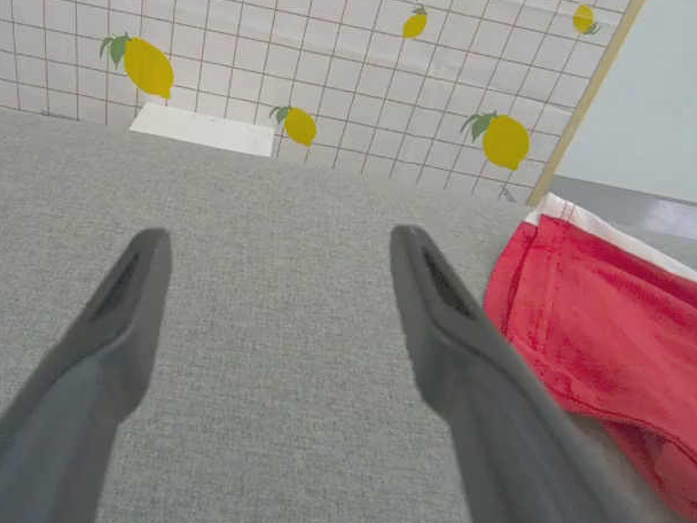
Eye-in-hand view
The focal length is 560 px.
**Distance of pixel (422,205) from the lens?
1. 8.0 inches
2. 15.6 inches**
2.

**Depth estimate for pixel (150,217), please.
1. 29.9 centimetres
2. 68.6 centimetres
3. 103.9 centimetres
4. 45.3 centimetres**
1.

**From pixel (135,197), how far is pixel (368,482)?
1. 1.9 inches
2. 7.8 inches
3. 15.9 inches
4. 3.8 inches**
2.

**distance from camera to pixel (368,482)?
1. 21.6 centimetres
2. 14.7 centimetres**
1.

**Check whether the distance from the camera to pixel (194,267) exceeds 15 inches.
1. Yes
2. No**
2.

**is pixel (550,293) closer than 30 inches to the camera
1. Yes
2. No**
1.

